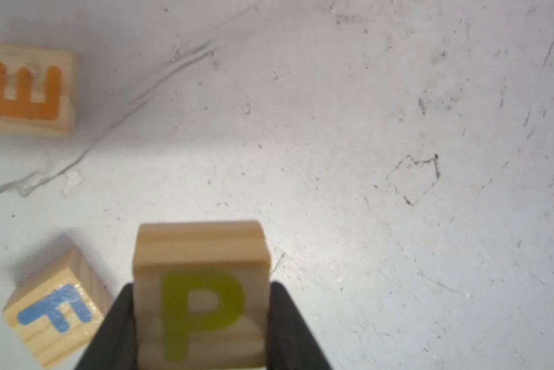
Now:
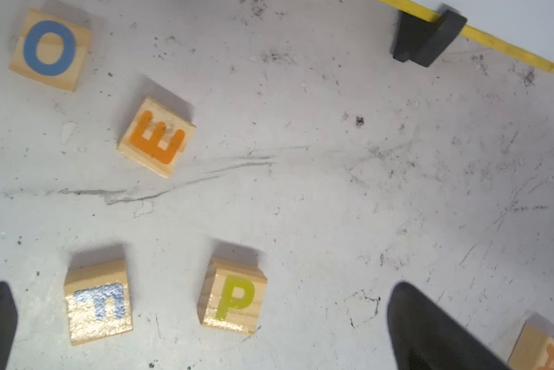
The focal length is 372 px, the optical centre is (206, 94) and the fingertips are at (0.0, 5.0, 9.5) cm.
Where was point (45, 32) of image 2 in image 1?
out of view
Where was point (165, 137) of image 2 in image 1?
[36, 86]
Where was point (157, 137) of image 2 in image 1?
[26, 90]
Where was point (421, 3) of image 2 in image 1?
out of view
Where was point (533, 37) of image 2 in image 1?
out of view
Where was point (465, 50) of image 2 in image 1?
out of view
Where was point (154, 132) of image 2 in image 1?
[18, 86]
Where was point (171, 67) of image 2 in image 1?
out of view
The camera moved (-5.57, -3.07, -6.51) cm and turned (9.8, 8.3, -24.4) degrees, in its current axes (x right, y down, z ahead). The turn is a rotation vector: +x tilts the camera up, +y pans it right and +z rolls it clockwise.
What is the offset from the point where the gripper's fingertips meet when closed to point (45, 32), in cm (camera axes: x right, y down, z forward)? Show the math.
In image 1: out of view, so can't triangulate
Depth by eye ~ 17.4 cm
Right of the camera ~ -7.5 cm
Down from the camera ~ -2.7 cm
Offset = (right, down, depth) - fingertips = (-7.5, -2.7, 17.4) - (0.0, 5.0, 9.5) = (-7.5, -7.7, 7.9) cm
Between the fingers? no
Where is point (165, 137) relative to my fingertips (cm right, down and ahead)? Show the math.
In image 1: (36, 86)
Lens distortion: small
With the camera's turn undone = (36, 86) rotated by (-9.8, -8.3, 24.4) degrees = (-25, 63)
Parallax in x = -25 - 165 = -190 px
Pixels from centre = -25 - 206 = -231 px
Depth = (focal length * move right - pixels from centre * move ahead) / parallax = (372 * (-5.57) - (-231) * (-6.51)) / (-190) = (-2072.04 - 1503.81) / (-190) = -3575.85 / (-190) = 18.8 cm
Right of the camera ~ -2.0 cm
Down from the camera ~ 2.0 cm
Offset = (right, down, depth) - fingertips = (-2.0, 2.0, 18.8) - (0.0, 5.0, 9.5) = (-2.0, -3.0, 9.3) cm
Between the fingers? no
